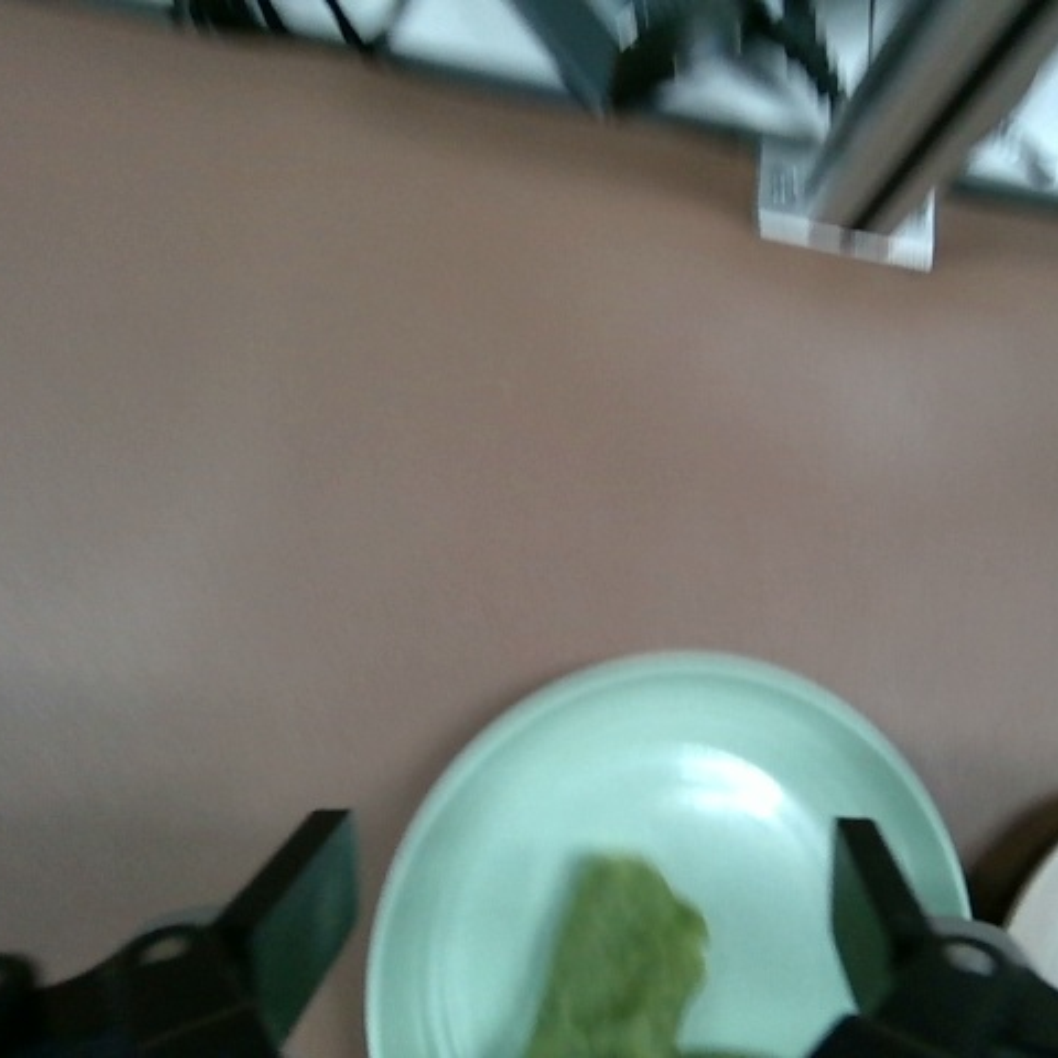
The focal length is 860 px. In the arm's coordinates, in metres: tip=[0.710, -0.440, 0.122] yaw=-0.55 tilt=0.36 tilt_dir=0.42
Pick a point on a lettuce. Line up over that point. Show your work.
Lettuce: pixel (627, 979)
Going straight down, the gripper lands at: (544, 804)
Error right in the image ≈ 0.025 m
Error up in the image ≈ -0.053 m
Image right, in the arm's axes = (cos(yaw), sin(yaw)) = (cos(-0.55), sin(-0.55)) = (0.853, -0.523)
Image up, in the arm's axes = (-sin(yaw), cos(yaw)) = (0.523, 0.853)
Move = error right × image right + error up × image up = 0.025 × (0.853, -0.523) + (-0.053) × (0.523, 0.853) = (-0.006, -0.058) m
Goal = tip + move = (0.710, -0.440) + (-0.006, -0.058) = (0.704, -0.498) m
Length of the move = √((-0.006)² + (-0.058)²) = 0.058 m
Lined up before moving (within 0.02 m)? 0.058 ≥ 0.02, so no
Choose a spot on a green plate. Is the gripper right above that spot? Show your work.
Green plate: pixel (686, 741)
Going straight down, the gripper lands at: (544, 804)
Error right in the image ≈ 0.047 m
Error up in the image ≈ 0.018 m
Image right, in the arm's axes = (cos(yaw), sin(yaw)) = (cos(-0.55), sin(-0.55)) = (0.853, -0.523)
Image up, in the arm's axes = (-sin(yaw), cos(yaw)) = (0.523, 0.853)
Move = error right × image right + error up × image up = 0.047 × (0.853, -0.523) + 0.018 × (0.523, 0.853) = (0.050, -0.009) m
Goal = tip + move = (0.710, -0.440) + (0.050, -0.009) = (0.760, -0.449) m
Length of the move = √(0.050² + (-0.009)²) = 0.051 m
Lined up (within 0.02 m)? 0.051 ≥ 0.02, so no
